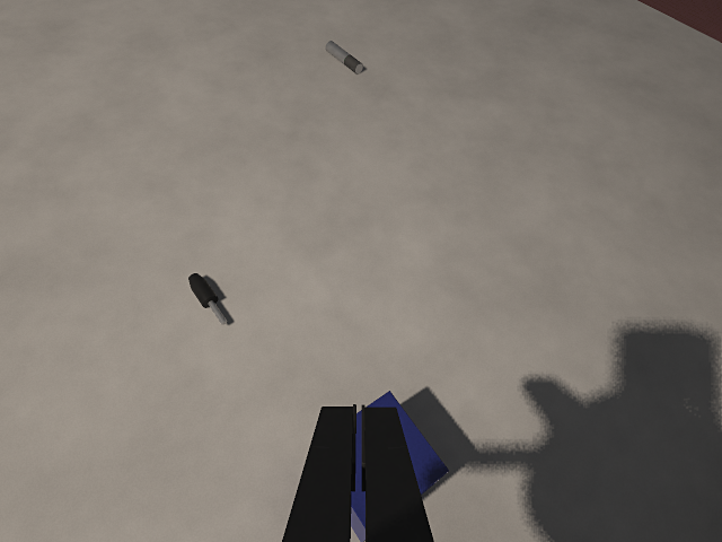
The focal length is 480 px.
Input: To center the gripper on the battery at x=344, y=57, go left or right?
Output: left
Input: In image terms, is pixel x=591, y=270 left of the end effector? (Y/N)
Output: N
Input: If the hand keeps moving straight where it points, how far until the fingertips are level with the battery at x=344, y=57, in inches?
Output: 15.8
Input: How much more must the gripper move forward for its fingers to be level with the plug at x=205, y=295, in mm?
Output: 190
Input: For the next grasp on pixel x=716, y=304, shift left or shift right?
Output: right
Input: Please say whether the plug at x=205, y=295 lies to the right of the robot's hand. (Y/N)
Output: N
